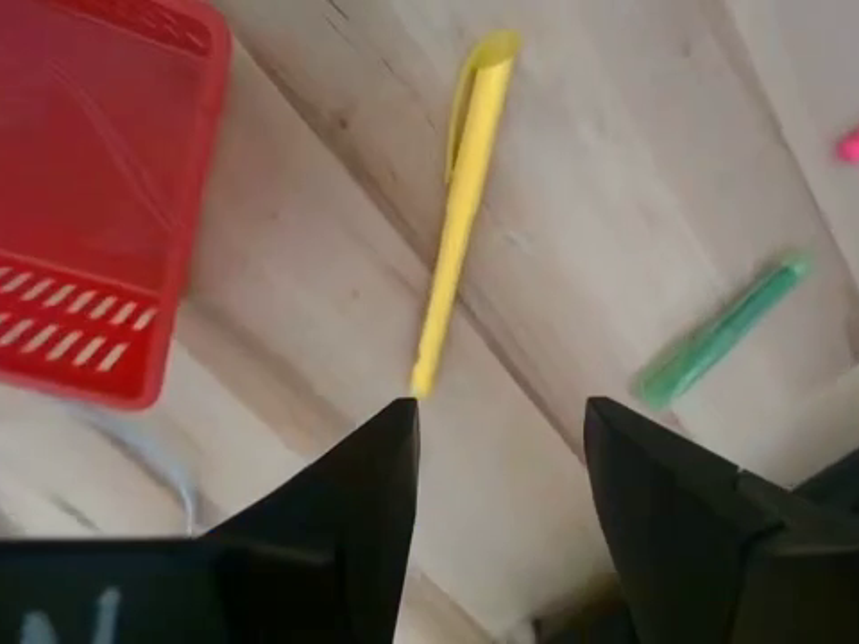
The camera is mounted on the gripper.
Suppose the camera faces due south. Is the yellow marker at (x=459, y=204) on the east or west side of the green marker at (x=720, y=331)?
east
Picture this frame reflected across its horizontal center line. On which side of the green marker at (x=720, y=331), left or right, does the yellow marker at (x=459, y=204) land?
left
